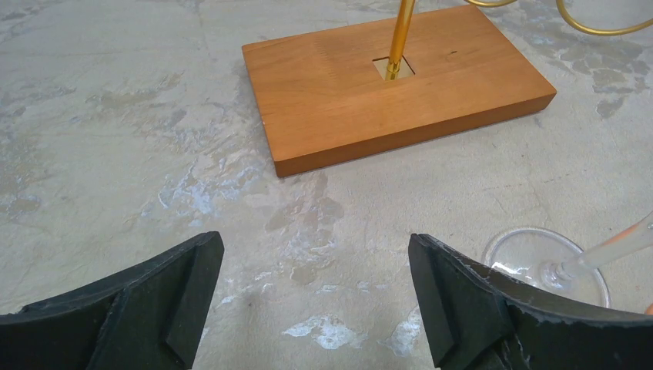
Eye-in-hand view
The scene depth at point column 286, row 336 is 17.2 centimetres.
By my estimate, point column 224, row 47 is 29.5 centimetres from the camera.
Point column 98, row 80 is farther from the camera than point column 83, row 238 by 7.2 centimetres.
Point column 0, row 131 lies at roughly 24.1 centimetres from the camera.
Looking through the camera, point column 572, row 75 is about 28.2 centimetres away.
